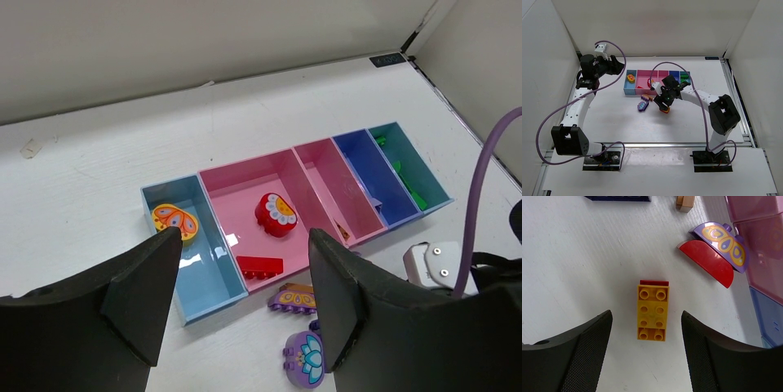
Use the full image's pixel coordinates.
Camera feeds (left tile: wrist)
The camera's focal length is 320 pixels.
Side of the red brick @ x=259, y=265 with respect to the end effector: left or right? Right
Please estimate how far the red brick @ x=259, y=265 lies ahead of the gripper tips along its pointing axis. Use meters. 0.118 m
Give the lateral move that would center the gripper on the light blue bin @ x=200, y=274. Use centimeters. Left 6.9 cm
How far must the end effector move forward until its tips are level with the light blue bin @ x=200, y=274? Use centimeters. 11.2 cm
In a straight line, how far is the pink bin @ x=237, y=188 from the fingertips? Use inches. 14.0 in
